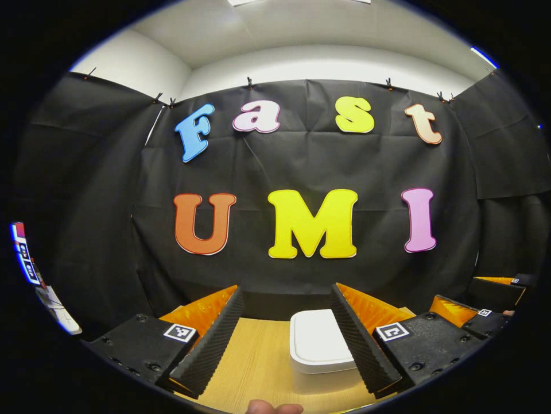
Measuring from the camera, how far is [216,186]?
29.07 inches

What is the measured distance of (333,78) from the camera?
0.71m

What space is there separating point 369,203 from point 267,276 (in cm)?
52.6

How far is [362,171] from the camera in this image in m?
0.68

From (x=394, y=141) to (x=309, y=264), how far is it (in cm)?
71.4

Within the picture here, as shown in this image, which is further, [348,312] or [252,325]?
[252,325]

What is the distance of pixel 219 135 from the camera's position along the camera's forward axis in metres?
0.75

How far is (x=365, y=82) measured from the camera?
67.1 cm

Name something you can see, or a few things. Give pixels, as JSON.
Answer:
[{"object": "white garbage bin", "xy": [319, 344]}]

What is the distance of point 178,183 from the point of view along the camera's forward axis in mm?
755

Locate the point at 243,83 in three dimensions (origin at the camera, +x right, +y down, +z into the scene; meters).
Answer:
(-0.197, -0.772, 0.789)

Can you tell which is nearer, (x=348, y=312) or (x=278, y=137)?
(x=348, y=312)

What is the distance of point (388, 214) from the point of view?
64.0cm

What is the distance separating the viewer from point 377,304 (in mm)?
90

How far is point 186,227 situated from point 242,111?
648 mm

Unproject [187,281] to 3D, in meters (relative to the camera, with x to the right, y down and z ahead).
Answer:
(-0.411, 0.382, 0.713)

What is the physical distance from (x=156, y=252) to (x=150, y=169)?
0.47 m

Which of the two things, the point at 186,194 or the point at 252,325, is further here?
the point at 186,194
